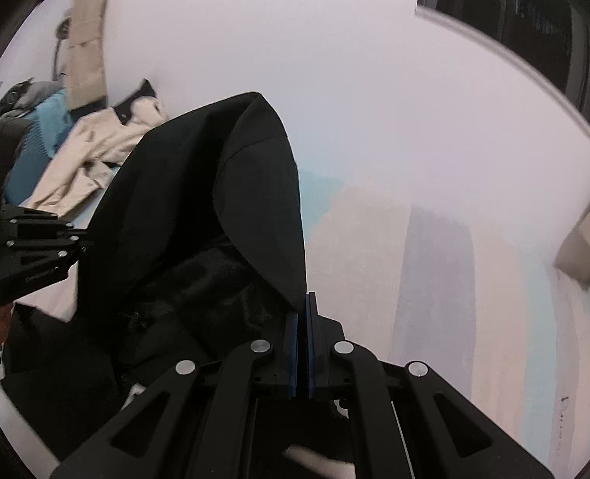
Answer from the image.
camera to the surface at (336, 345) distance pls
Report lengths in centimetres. About 7.5cm from the camera.
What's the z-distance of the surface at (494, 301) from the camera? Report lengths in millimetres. It's 288mm away.
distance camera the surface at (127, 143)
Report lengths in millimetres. Roughly 418mm.
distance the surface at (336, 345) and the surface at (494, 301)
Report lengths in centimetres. Around 40.1cm.
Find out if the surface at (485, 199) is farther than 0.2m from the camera yes
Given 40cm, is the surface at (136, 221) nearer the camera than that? yes
